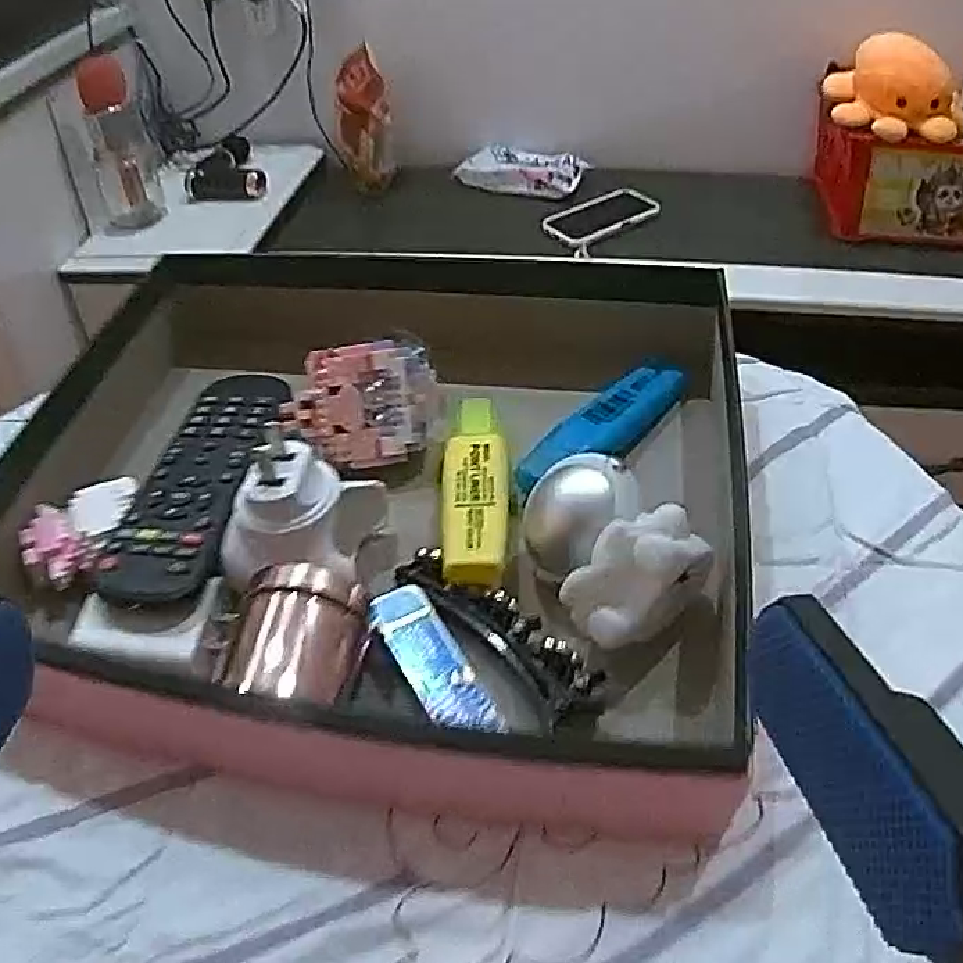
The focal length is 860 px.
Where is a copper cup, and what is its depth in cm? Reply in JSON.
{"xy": [304, 626], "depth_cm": 25.6}
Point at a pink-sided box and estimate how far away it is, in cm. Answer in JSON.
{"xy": [536, 339], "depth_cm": 39.7}
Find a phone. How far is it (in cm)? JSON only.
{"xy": [597, 219], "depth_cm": 115.3}
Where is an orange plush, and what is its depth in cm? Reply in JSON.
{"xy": [898, 88], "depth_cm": 91.9}
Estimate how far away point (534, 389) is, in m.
0.397
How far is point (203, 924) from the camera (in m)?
0.215
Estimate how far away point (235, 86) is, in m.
1.365
